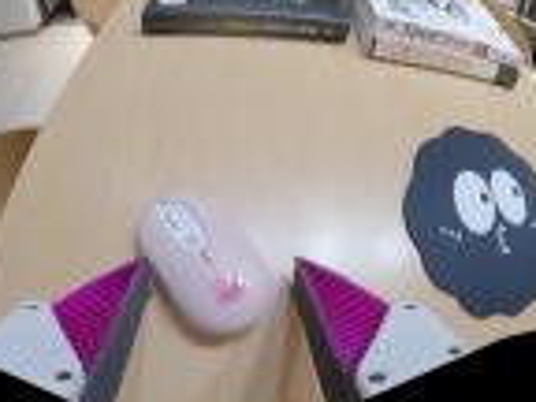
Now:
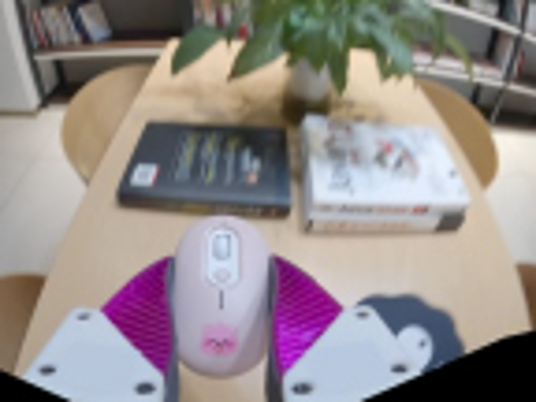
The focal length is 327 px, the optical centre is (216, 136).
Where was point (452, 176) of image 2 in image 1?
[500, 33]
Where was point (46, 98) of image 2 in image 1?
[48, 16]
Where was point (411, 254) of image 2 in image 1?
[478, 98]
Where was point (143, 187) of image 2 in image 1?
[174, 6]
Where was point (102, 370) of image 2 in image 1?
on the gripper
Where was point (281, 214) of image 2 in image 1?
[337, 37]
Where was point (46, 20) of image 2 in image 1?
out of view
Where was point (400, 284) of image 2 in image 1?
[477, 123]
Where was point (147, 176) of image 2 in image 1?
out of view
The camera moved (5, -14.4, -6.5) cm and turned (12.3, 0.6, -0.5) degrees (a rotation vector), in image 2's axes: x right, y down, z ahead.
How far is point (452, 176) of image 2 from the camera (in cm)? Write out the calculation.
Same point in image 1: (500, 33)
Lens distortion: too large to triangulate
Estimated depth ≈ 41.9 cm
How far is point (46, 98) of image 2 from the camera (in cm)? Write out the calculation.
Same point in image 1: (48, 16)
Lens distortion: too large to triangulate
Estimated depth ≈ 219.4 cm
